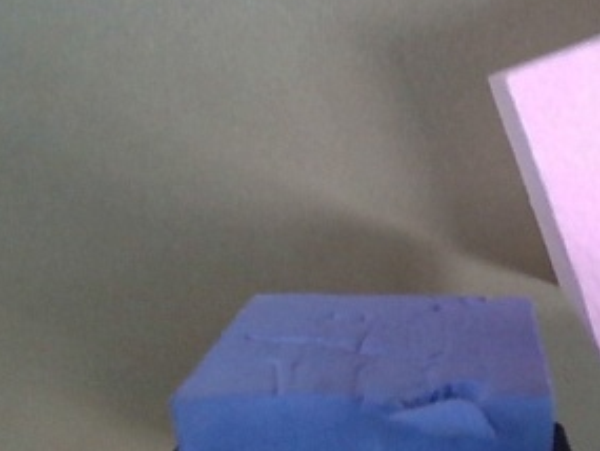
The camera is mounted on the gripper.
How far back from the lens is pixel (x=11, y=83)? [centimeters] 22.5 cm.
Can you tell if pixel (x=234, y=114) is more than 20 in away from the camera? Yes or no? No.
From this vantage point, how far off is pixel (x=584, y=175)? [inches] 5.7 in.
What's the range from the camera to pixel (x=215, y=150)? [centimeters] 22.0 cm.
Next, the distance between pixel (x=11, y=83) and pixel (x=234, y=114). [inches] 2.3 in.
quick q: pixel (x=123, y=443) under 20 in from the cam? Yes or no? Yes.
